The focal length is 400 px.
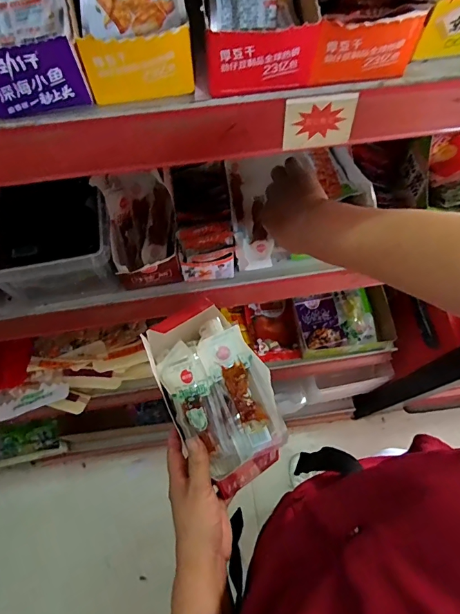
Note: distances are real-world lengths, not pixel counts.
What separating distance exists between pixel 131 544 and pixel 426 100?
4.811 feet

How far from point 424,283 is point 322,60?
181 mm

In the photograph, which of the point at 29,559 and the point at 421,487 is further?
the point at 29,559

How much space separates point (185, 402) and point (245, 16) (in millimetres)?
348

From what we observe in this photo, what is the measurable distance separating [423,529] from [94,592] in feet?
4.647

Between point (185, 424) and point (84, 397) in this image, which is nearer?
point (185, 424)

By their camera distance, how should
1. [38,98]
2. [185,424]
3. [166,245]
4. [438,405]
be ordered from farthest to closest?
1. [438,405]
2. [166,245]
3. [185,424]
4. [38,98]

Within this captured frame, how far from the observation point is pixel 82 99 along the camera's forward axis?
0.283m

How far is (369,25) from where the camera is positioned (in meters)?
0.258

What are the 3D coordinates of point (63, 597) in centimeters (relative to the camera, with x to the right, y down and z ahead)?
(-51.1, 89.1, 121.7)

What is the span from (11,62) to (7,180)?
0.261ft

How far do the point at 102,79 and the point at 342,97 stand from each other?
17.1cm

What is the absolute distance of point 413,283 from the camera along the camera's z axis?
318 millimetres

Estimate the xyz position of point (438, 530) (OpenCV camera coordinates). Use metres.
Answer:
(0.102, 0.109, 0.193)

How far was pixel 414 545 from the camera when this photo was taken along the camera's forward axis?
0.646ft

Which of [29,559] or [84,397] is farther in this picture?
[29,559]

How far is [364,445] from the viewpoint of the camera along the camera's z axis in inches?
50.15

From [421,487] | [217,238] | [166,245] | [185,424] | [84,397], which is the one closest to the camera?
[421,487]

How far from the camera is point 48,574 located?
122.8 cm

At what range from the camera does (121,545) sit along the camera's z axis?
1309mm

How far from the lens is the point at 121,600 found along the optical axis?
1.252 metres

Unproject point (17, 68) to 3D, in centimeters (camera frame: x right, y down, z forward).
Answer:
(-13.7, -15.4, 25.6)

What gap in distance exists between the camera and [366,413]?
1.180 meters
